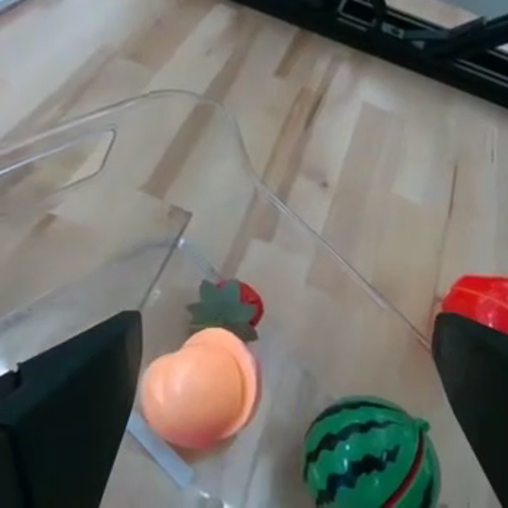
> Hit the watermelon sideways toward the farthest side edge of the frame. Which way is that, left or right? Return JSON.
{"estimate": "left"}
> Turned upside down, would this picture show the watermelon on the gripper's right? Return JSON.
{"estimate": "no"}
